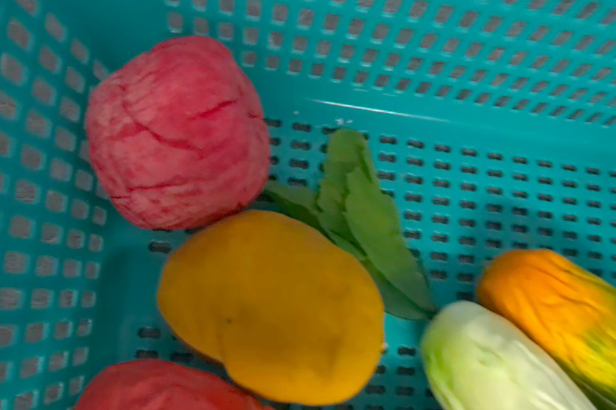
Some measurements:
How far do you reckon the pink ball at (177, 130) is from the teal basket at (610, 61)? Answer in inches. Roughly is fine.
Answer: Around 7 in
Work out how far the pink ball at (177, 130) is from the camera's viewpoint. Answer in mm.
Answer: Around 141 mm
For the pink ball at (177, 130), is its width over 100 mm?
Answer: No
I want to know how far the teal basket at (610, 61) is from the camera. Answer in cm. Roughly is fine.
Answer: Around 19 cm
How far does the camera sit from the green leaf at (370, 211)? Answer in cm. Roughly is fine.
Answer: Around 21 cm
